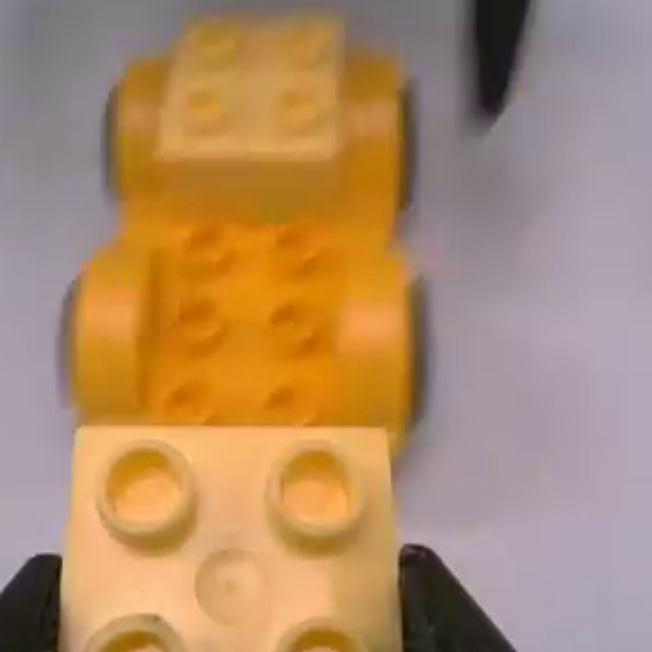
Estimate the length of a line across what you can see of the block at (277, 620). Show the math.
True span ≈ 3.2 cm
Edges: (61, 620), (398, 620)
Span in pixels = 398 − 61 = 337 px
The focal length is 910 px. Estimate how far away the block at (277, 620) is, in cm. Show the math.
Depth = focal length × true span ÷ span in pixels = 910 × 3.2 ÷ 337 = 8.6 cm
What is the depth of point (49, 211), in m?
0.206
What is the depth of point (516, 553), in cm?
15.6
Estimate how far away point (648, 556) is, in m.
0.154
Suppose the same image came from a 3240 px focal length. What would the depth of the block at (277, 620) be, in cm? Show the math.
Depth = focal length × true span ÷ span in pixels = 3240 × 3.2 ÷ 337 = 30.8 cm
